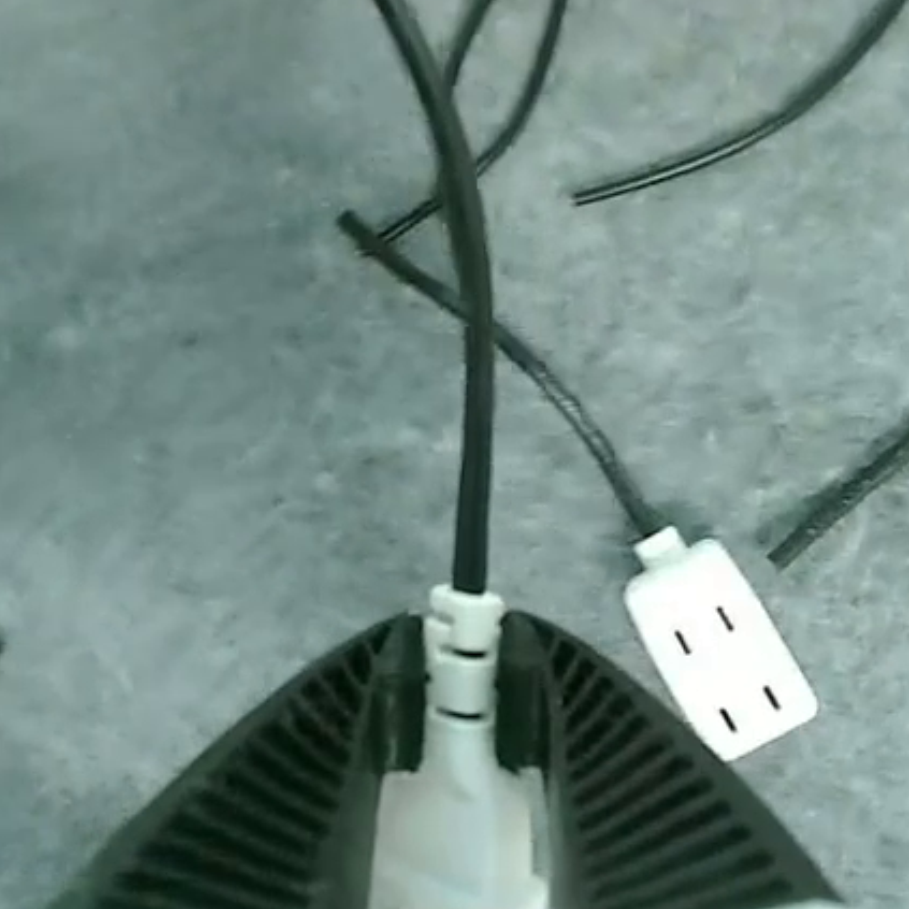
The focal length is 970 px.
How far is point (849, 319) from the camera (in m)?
0.245
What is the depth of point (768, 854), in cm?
8.6
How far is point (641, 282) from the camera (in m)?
0.254
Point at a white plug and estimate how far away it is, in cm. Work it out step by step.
Position in the image: (733, 677)
Edges: (651, 537), (769, 740)
Span in pixels = sqrt((769 - 651)^2 + (740 - 537)^2) = 235 px
Physical span: about 5.6 cm
Distance = focal length * physical span / span in pixels = 970 * 5.6 / 235 = 23.1 cm
